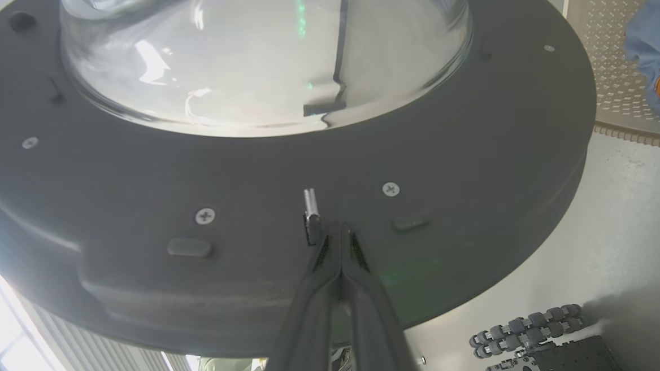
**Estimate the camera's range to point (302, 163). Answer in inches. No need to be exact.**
5 inches.

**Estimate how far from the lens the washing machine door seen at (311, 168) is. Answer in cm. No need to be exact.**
12 centimeters.

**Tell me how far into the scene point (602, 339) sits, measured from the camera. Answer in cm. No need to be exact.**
36 centimeters.

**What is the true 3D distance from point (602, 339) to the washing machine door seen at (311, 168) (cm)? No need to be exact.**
50 centimeters.

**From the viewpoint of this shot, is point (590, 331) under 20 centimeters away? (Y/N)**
N.

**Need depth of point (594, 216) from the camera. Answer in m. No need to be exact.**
0.39 meters.

